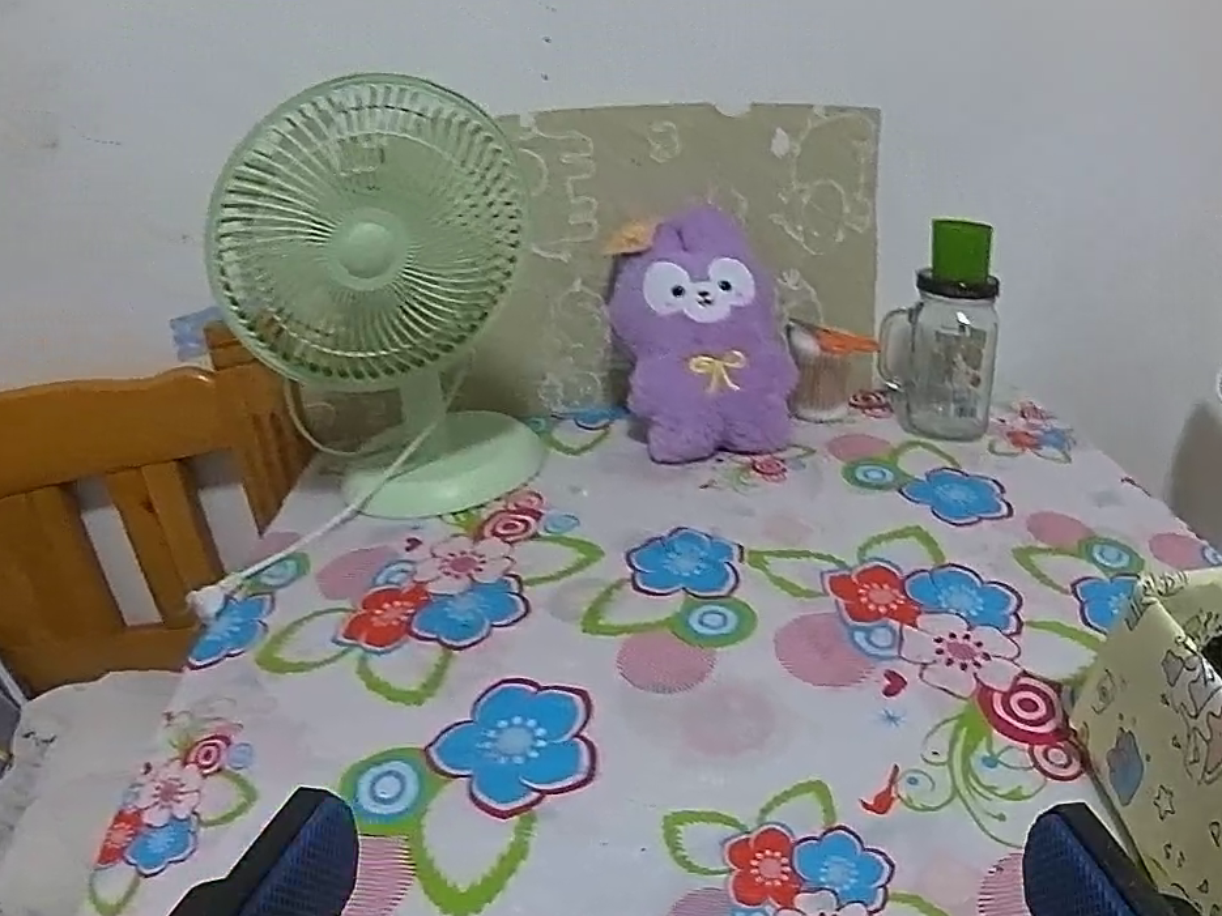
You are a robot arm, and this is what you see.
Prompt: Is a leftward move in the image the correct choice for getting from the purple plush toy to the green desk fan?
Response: Yes.

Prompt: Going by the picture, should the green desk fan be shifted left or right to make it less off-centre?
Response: Right.

